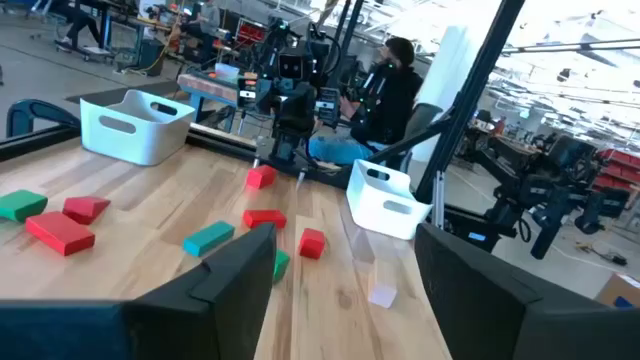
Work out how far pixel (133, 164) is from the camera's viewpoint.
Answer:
54.7 cm
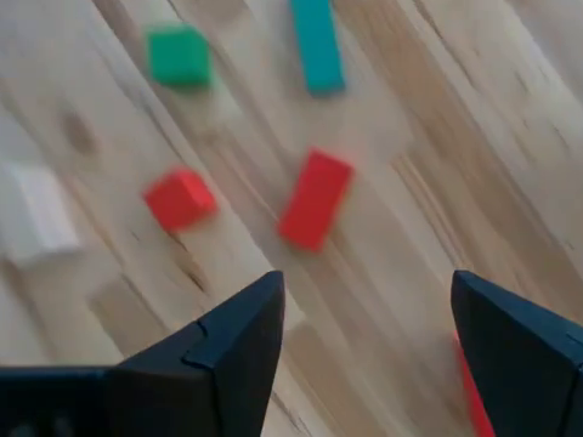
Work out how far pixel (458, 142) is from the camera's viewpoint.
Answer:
24.6 cm
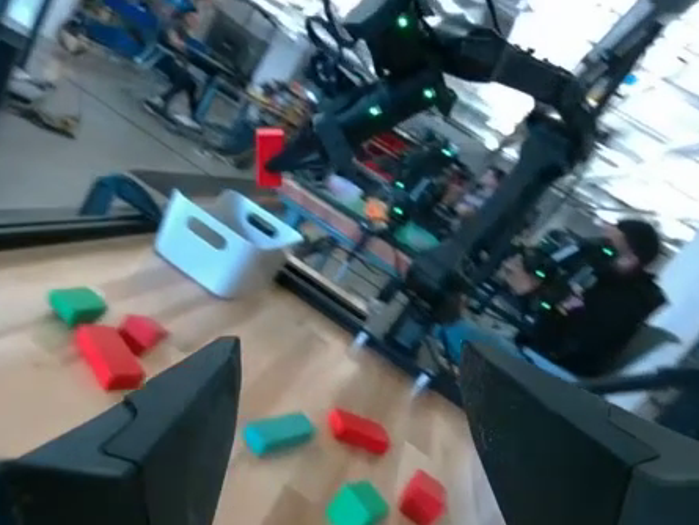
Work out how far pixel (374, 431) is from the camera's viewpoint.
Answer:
50.8 cm
